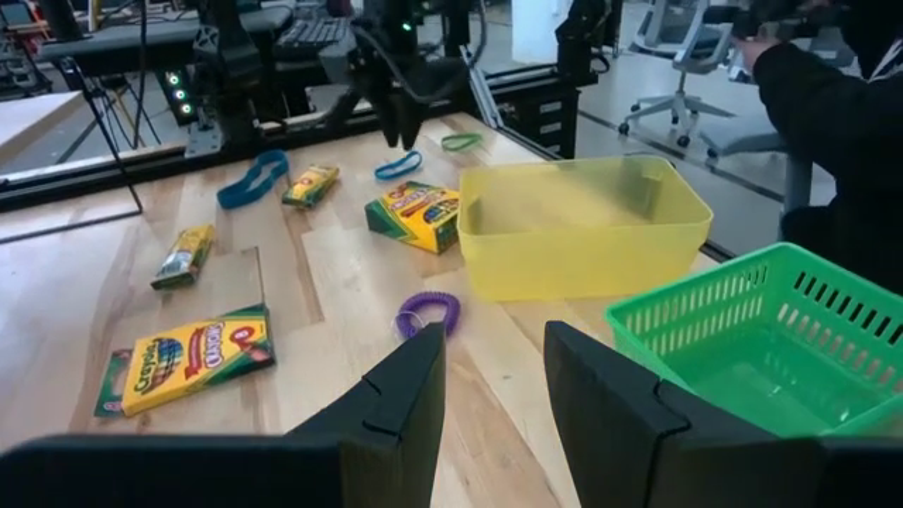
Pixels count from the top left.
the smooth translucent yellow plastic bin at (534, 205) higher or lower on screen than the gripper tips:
higher
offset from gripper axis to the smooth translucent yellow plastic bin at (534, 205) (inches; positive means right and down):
[2.6, 1.9]
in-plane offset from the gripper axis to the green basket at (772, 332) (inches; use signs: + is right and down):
[8.2, 3.9]
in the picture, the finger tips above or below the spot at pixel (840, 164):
below
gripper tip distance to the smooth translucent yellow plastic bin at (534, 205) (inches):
13.9
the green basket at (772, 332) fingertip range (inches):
11.6
